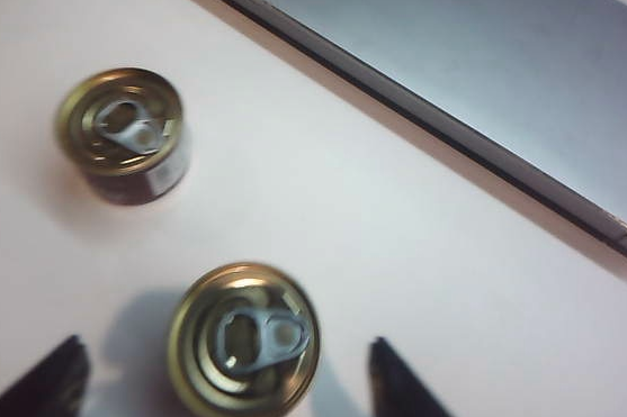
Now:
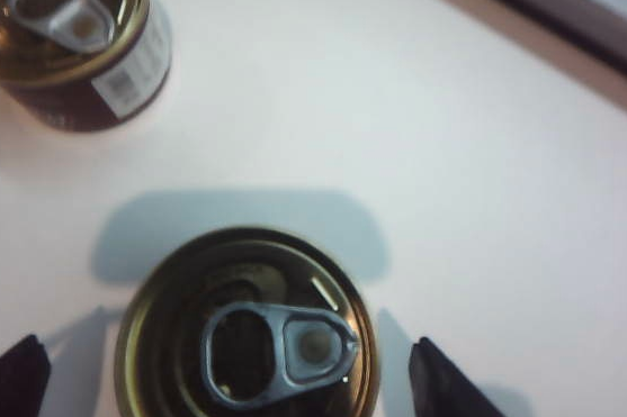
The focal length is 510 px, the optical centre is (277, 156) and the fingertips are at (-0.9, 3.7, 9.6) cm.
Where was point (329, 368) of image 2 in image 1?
[292, 348]
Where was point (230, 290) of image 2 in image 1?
[234, 302]
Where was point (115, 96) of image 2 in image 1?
[157, 181]
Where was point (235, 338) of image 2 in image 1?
[237, 331]
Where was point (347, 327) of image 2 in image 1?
[304, 323]
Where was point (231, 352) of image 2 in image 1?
[235, 339]
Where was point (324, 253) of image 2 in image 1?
[291, 279]
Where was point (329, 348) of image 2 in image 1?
[292, 336]
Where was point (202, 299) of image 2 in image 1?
[218, 306]
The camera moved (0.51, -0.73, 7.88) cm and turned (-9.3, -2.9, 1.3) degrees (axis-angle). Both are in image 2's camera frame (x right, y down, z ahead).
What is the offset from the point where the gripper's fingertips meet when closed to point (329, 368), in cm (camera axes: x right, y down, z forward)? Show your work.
Match in image 1: (292, 348)
Lens distortion: small
Without the rotation = (292, 348) rotated by (9.3, 2.9, -1.3) degrees = (320, 258)
Disparity in y = 258 - 368 = -110 px
Pixels from centre = 258 - 156 = 102 px
Depth = (focal length * move down - pixels from centre * move ahead) / disparity = (510 * (-0.73) - 102 * 7.88) / (-110) = (-372.3 - 803.76) / (-110) = -1176.06 / (-110) = 10.7 cm
Right of the camera = (x - centre x) * depth / focal length = (329 - 277) * 10.7 / 510 = 1.1 cm
Down from the camera = (y - centre y) * depth / focal length = (368 - 156) * 10.7 / 510 = 4.4 cm
From the fingertips = (right, down, depth) - fingertips = (1.1, 4.4, 10.7) - (-0.9, 3.7, 9.6) = (2.0, 0.7, 1.1) cm
Would the fingertips close on that exact spot? maybe
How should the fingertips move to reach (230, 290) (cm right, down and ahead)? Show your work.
Match in image 1: (234, 302)
Lens distortion: small
Without the rotation = (234, 302) rotated by (9.3, 2.9, -1.3) degrees = (263, 216)
Disparity in y = 216 - 290 = -74 px
Pixels from centre = 216 - 156 = 60 px
Depth = (focal length * move down - pixels from centre * move ahead) / disparity = (510 * (-0.73) - 60 * 7.88) / (-74) = (-372.3 - 472.8) / (-74) = -845.1 / (-74) = 11.4 cm
Right of the camera = (x - centre x) * depth / focal length = (230 - 277) * 11.4 / 510 = -1.1 cm
Down from the camera = (y - centre y) * depth / focal length = (290 - 156) * 11.4 / 510 = 3.0 cm
From the fingertips = (right, down, depth) - fingertips = (-1.1, 3.0, 11.4) - (-0.9, 3.7, 9.6) = (-0.2, -0.7, 1.8) cm
Would the fingertips close on that exact spot? no
